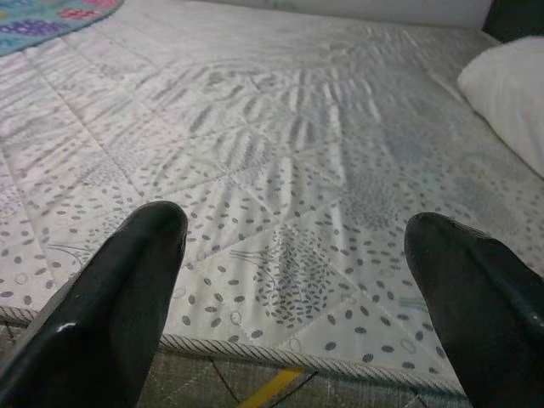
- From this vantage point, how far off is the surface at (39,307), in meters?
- 0.24 metres.
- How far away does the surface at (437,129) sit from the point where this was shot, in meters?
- 0.55 metres.
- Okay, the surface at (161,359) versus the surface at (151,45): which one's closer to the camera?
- The surface at (161,359).
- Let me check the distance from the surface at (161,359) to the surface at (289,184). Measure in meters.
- 0.22 metres.
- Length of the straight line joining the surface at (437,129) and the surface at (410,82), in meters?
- 0.22 metres.
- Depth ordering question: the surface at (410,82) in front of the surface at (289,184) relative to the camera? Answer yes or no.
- No.
